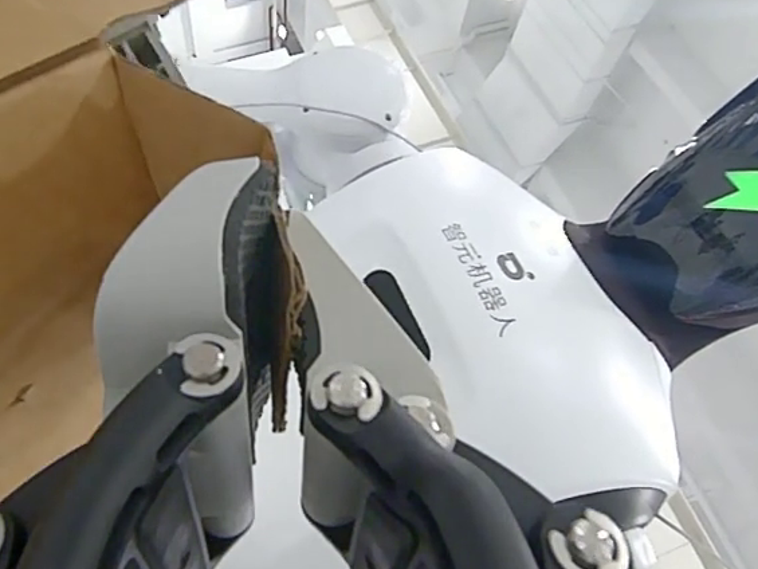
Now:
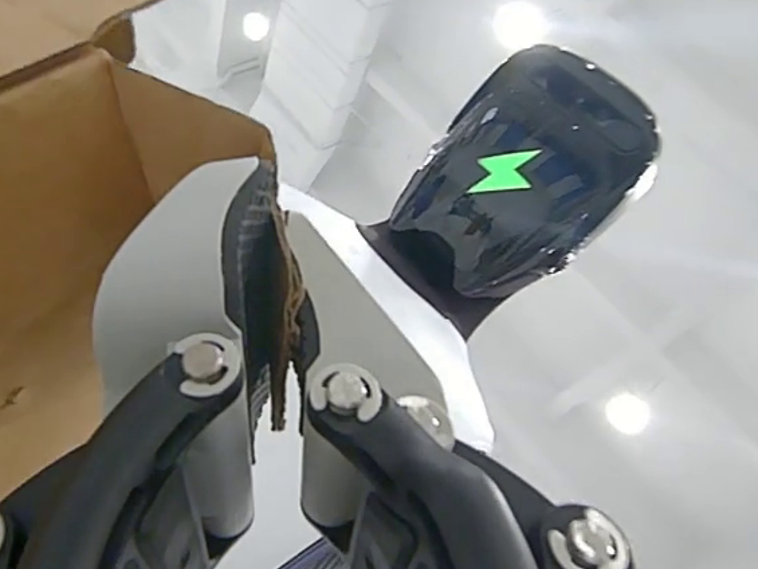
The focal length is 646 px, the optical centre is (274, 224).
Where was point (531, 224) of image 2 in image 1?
out of view
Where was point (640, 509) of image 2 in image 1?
out of view
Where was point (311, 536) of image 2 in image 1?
hidden
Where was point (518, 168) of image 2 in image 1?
out of view
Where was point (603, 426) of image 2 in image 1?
out of view
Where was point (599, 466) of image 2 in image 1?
out of view
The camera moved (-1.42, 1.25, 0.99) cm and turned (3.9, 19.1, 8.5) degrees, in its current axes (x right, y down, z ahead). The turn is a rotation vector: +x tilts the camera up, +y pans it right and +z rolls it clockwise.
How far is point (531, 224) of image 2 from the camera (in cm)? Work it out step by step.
In image 1: out of view, so can't triangulate
Estimated depth ≈ 50.6 cm
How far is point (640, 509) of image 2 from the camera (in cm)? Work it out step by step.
In image 1: out of view, so can't triangulate
Estimated depth ≈ 502.4 cm
